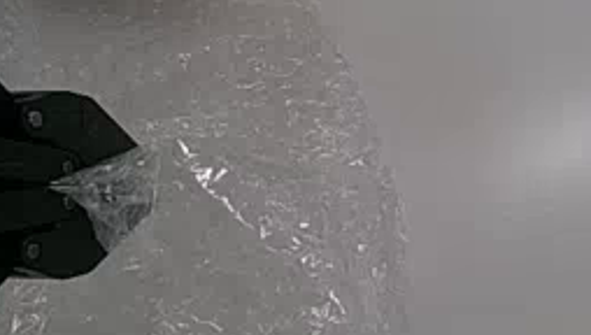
Question: distance from camera to point (17, 310)? Tell me briefly.
Answer: Maybe 239 mm.

Question: Tell me the distance between the camera and point (503, 73). Tell me briefly.
Answer: I'd say 390 mm.

Question: Which object lies further away from the lens, point (510, 333) or point (524, 189)? Tell me briefly.
Answer: Point (524, 189) is the more distant one.

Question: depth of point (447, 124)
Tell me briefly.
Answer: Looks like 351 mm.

